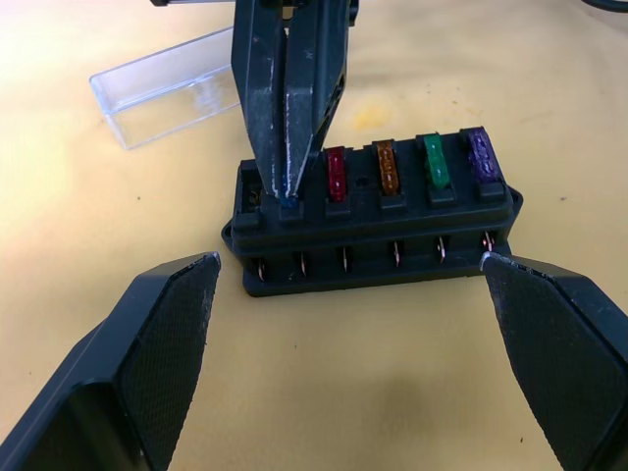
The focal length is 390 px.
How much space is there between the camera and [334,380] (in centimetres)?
12.2

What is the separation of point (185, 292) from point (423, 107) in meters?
0.15

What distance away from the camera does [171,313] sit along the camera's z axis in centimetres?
7.1

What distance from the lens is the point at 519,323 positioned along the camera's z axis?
8.5 centimetres

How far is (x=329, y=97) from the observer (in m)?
0.12

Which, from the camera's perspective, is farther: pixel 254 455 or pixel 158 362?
pixel 254 455

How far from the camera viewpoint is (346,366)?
0.12 m

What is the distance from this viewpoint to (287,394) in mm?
119

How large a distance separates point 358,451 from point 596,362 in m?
0.07

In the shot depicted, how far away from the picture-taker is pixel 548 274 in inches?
2.94

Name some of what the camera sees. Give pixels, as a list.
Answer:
- clear cover (171, 92)

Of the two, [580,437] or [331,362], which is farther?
[331,362]

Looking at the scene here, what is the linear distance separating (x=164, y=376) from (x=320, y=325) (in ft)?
0.24

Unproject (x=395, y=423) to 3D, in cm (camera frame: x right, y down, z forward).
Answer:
(2.4, 5.5, 11.1)

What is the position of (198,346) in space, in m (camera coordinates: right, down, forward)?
(-0.026, 0.025, 0.086)

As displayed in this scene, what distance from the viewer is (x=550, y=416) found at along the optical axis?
7.4cm

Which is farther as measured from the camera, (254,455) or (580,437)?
(254,455)

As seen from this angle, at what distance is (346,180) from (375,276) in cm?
3.5
